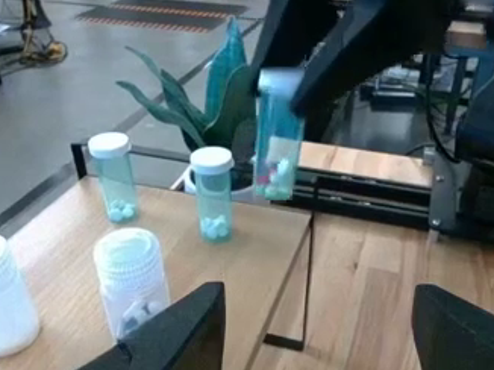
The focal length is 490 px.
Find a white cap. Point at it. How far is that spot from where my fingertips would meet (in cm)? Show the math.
Where the fingertips would meet: pixel (329, 308), depth ≈ 11.0 cm
White cap: pixel (109, 144), depth ≈ 33.6 cm
Forward = object depth - fingertip depth = 33.6 - 11.0 = 22.6 cm
Right of the fingertips ≈ -12.9 cm
Down from the fingertips ≈ -7.2 cm
Straight-line distance = sqrt(forward^2 + right^2 + down^2) = sqrt(22.6^2 + (-12.9)^2 + (-7.2)^2) = 27.0 cm
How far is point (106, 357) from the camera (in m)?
0.069
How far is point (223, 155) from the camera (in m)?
0.323
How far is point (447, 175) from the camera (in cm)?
65.5
